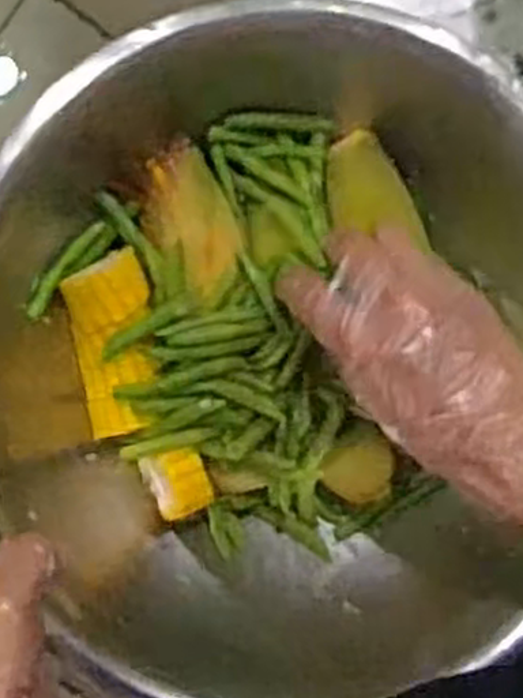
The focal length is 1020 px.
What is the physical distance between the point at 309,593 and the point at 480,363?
0.21 m

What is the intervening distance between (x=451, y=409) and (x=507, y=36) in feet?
0.85

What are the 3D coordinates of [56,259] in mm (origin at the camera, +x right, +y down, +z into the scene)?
(-113, -49, 567)

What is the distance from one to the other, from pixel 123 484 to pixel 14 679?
167 millimetres

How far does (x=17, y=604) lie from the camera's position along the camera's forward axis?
1.526ft

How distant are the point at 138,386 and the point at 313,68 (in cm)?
21.2

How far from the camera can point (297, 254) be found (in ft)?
1.86

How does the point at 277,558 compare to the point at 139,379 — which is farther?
the point at 277,558

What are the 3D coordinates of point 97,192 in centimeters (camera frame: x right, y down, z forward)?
(-9.1, -8.6, 56.7)

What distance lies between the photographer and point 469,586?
1.975ft

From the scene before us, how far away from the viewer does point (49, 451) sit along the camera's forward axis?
57.9 cm

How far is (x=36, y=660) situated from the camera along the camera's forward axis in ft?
1.54

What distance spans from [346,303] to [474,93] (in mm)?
147

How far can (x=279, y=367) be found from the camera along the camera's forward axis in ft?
1.90

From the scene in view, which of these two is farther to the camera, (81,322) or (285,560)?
(285,560)

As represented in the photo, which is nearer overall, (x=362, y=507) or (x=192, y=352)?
(x=192, y=352)

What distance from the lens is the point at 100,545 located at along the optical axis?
23.65 inches

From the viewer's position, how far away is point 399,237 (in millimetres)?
523

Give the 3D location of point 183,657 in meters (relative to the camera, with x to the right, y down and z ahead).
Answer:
(-0.047, 0.186, 0.608)

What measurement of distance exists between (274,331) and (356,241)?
0.269 feet

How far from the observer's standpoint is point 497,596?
0.59 meters
